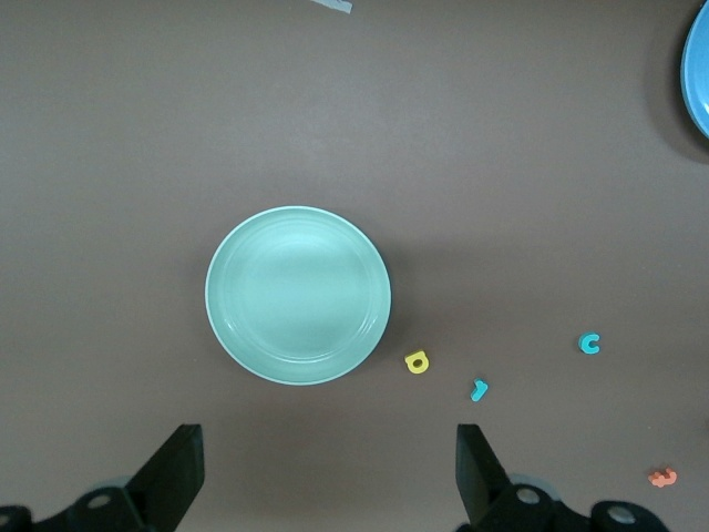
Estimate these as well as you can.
| the green plate located at x=299, y=290 distance from fingertips | 12.7 inches |
